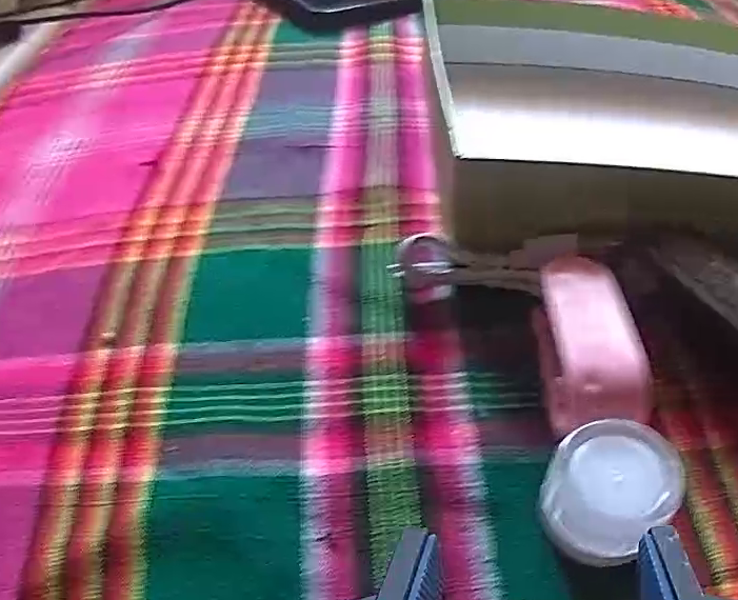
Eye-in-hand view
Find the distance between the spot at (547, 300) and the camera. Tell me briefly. The camera sees the spot at (547, 300) at a depth of 5.8 in.
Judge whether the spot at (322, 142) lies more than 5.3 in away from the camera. yes
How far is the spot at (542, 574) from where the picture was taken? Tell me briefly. Looking through the camera, the spot at (542, 574) is about 4.7 in away.
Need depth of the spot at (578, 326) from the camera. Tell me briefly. The spot at (578, 326) lies at roughly 5.5 in from the camera.
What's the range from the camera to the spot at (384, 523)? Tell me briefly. Looking through the camera, the spot at (384, 523) is about 5.1 in away.
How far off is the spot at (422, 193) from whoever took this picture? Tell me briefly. From the viewpoint of this photo, the spot at (422, 193) is 8.4 in away.
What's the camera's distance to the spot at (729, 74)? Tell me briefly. In this image, the depth of the spot at (729, 74) is roughly 10.9 in.
